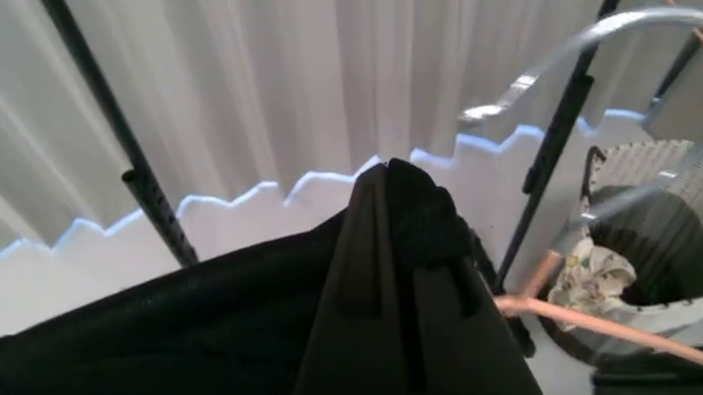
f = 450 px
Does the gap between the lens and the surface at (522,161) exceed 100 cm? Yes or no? Yes.
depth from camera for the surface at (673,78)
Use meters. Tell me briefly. Along the camera's viewing axis, the surface at (673,78) is 1.578 m out.
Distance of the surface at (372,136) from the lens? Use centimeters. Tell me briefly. The distance from the camera to the surface at (372,136) is 147.6 cm.
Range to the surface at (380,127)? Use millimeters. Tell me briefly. From the viewpoint of this photo, the surface at (380,127) is 1448 mm away.
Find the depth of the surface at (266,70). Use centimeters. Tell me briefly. The depth of the surface at (266,70) is 116.2 cm.
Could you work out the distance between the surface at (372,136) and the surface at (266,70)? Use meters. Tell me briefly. Taking depth into account, the surface at (372,136) and the surface at (266,70) are 0.451 m apart.
